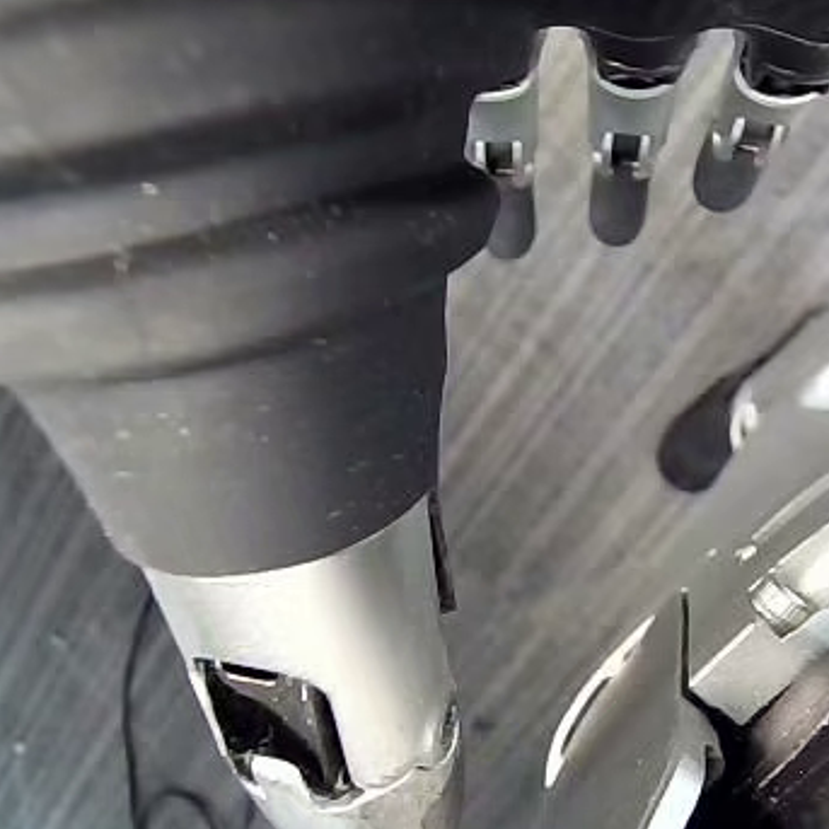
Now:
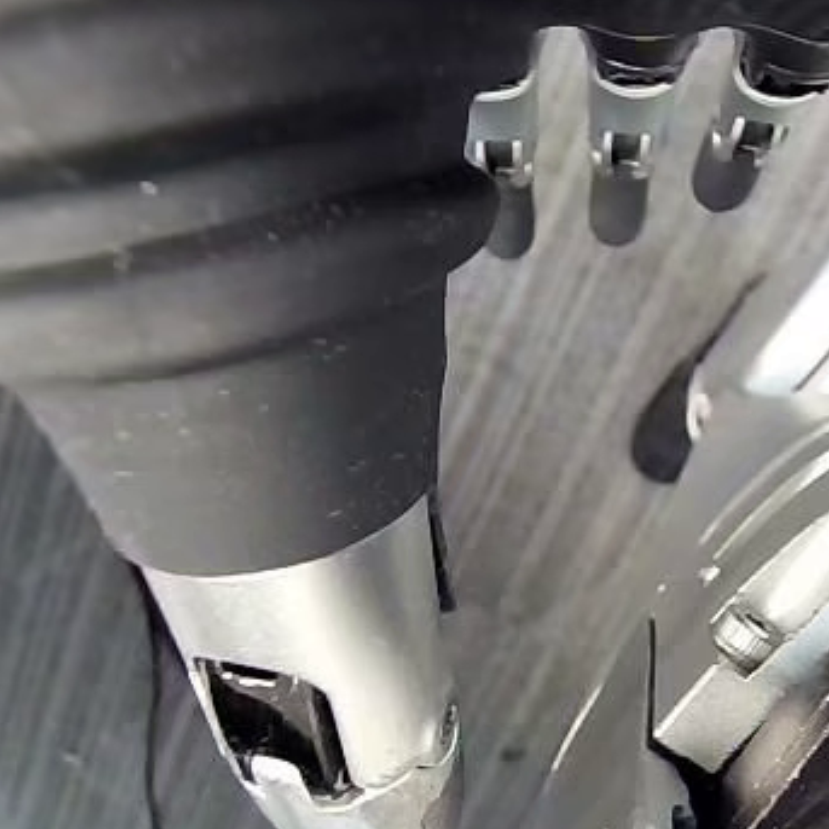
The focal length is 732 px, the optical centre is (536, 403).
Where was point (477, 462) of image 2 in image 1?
[503, 436]
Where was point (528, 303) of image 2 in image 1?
[586, 288]
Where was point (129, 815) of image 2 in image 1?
[102, 709]
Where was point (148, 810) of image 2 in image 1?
[121, 707]
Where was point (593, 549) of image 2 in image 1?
[600, 542]
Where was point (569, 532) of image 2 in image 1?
[580, 521]
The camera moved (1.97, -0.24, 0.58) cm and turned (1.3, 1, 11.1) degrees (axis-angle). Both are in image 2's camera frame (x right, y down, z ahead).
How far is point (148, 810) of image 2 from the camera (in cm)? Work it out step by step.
In image 1: (121, 707)
Lens distortion: small
Without the rotation = (121, 707) rotated by (-1.3, -1, -11.1) degrees = (169, 807)
Parallax in x = 169 - 148 = 21 px
Pixels from centre = 169 - 536 = -367 px
Depth = (focal length · move right - pixels from centre · move ahead) / parallax = (732 · 1.97 - (-367) · 0.58) / 21 = (1442.04 - (-212.86)) / 21 = 1654.9 / 21 = 78.8 cm
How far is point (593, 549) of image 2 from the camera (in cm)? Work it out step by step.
In image 1: (600, 542)
Lens distortion: small
Without the rotation = (600, 542) rotated by (-1.3, -1, -11.1) degrees = (615, 545)
Parallax in x = 615 - 593 = 22 px
Pixels from centre = 615 - 536 = 79 px
Depth = (focal length · move right - pixels from centre · move ahead) / parallax = (732 · 1.97 - 79 · 0.58) / 22 = (1442.04 - 45.82) / 22 = 1396.22 / 22 = 63.5 cm
